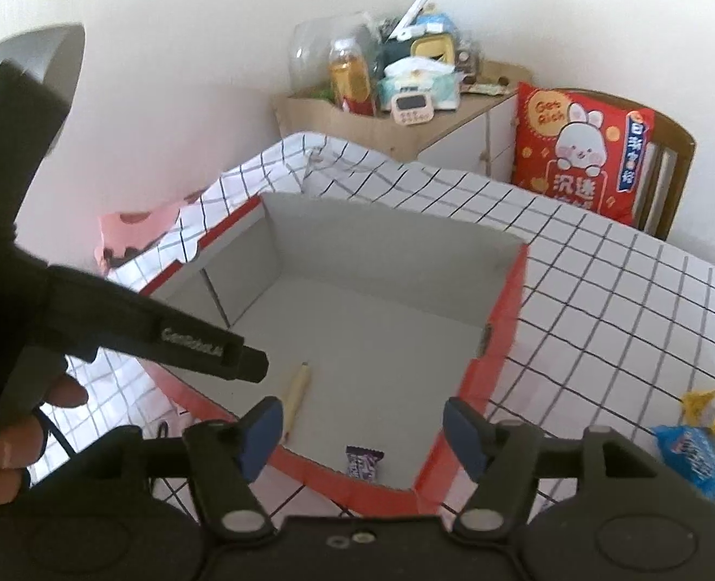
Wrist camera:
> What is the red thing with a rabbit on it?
A cushion or large bag
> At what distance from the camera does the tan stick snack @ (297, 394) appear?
331 mm
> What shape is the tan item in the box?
Long and thin, like a stick
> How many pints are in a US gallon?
There are 8 US pints in a US gallon.
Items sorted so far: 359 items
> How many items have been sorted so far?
359 items
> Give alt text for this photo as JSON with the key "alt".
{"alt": "A gripper over a table with a checked cloth, with an open box holding two small items and a chair in the background"}
